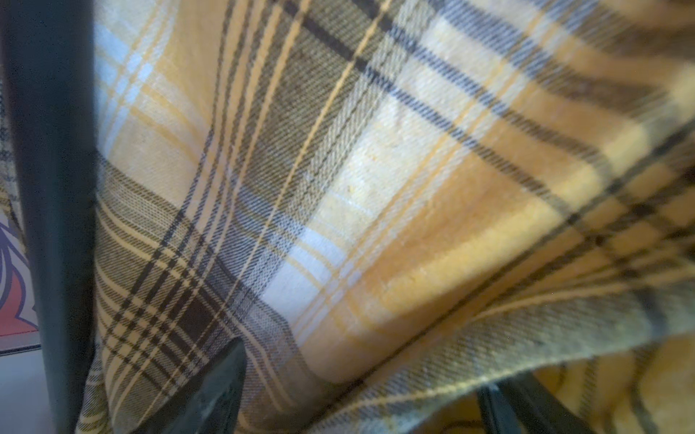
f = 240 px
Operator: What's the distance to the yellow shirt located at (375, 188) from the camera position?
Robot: 8.0 cm
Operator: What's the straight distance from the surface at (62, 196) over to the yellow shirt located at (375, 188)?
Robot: 13.1 cm
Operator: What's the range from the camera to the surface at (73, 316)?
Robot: 13.8 cm
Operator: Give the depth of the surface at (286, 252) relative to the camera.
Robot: 9.5 cm
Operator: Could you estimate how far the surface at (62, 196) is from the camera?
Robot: 10.2 cm
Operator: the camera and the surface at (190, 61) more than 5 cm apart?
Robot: Yes
